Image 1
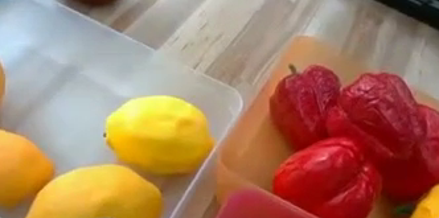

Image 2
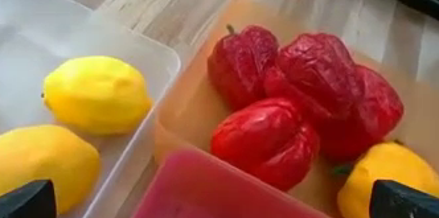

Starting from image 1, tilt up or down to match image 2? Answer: down
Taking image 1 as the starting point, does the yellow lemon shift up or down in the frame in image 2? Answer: up
